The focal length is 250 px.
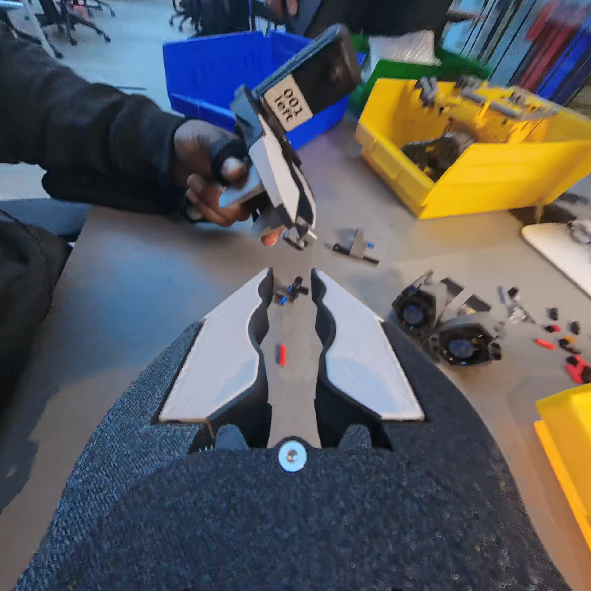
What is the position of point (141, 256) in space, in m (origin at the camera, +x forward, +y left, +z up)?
(0.252, 0.157, 0.040)

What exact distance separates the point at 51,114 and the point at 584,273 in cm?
62.7

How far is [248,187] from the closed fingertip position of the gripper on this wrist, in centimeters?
7.2

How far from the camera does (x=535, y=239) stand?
1.127 ft

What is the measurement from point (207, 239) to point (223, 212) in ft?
0.192

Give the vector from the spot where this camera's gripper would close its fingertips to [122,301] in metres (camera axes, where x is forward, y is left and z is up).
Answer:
(0.068, 0.154, -0.020)

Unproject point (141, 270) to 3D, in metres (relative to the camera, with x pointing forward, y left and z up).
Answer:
(0.243, 0.151, 0.025)

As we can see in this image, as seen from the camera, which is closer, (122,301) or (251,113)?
(251,113)

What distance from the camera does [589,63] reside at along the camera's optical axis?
9.856ft

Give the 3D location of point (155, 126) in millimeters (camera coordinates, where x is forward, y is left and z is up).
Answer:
(242, 137, 165)

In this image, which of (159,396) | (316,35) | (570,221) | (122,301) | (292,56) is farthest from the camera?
(316,35)

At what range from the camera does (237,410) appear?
6.6cm

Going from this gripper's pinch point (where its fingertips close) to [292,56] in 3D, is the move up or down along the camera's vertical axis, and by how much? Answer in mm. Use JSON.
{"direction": "up", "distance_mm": 475}

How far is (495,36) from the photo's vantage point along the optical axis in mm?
3699

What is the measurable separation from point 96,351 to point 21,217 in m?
0.314

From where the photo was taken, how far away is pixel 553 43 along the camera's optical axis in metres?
3.193

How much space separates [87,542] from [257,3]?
245.0 cm

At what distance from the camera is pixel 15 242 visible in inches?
7.31

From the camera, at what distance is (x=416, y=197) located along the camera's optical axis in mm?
322

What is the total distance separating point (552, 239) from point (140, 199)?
1.776ft

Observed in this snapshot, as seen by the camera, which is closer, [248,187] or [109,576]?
[109,576]

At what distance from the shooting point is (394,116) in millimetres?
413

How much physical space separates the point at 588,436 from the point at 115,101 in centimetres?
45.7

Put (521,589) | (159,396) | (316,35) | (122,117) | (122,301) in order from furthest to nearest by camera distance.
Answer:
(316,35) → (122,117) → (122,301) → (159,396) → (521,589)

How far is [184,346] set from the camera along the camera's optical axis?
83 mm

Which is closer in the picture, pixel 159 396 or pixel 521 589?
pixel 521 589

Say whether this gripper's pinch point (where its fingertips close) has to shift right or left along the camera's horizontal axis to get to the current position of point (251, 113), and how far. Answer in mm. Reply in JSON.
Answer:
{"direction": "left", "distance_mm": 30}
